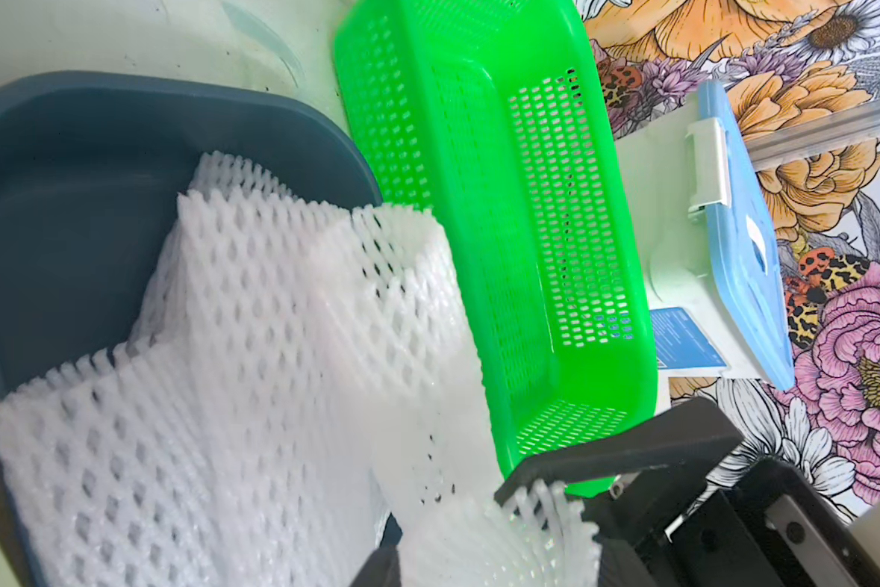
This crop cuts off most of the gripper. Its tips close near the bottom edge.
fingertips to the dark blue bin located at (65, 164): 229 mm.
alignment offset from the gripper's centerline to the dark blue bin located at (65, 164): Left 177 mm; up 40 mm.
